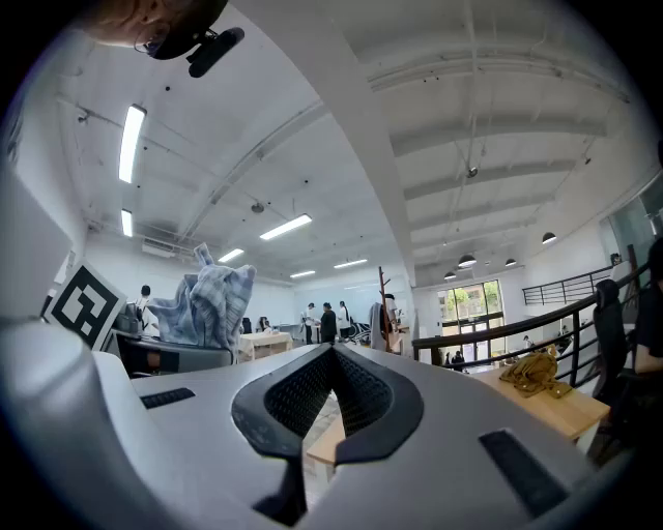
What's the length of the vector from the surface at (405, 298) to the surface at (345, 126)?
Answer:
roughly 6.46 m
